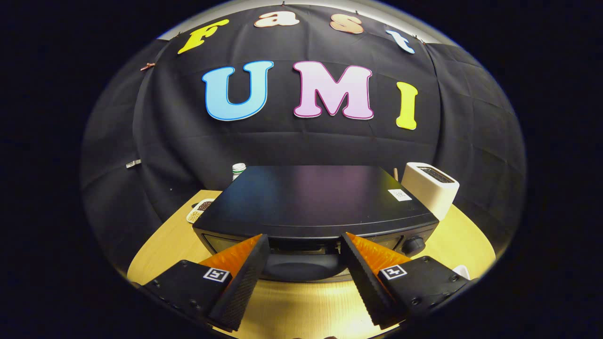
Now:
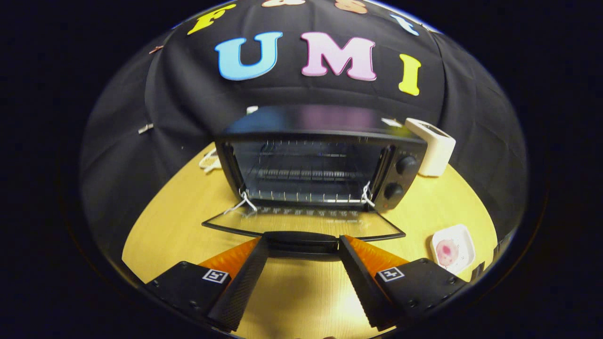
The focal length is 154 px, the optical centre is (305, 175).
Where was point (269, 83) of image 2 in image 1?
[259, 126]
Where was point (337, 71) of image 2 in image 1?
[332, 111]
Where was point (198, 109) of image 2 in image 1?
[186, 151]
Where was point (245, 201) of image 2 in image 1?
hidden
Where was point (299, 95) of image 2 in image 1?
[291, 140]
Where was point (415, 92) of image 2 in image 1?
[413, 126]
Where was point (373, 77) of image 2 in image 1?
[370, 115]
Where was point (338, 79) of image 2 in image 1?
[334, 120]
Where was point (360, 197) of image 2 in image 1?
hidden
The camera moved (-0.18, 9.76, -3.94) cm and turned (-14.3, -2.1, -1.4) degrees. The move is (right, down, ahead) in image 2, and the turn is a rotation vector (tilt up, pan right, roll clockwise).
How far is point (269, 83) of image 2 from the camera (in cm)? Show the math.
In image 1: (259, 126)
Lens distortion: too large to triangulate
Depth by eye ≈ 57.0 cm
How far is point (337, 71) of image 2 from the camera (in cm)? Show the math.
In image 1: (332, 111)
Lens distortion: too large to triangulate
Depth by eye ≈ 54.9 cm
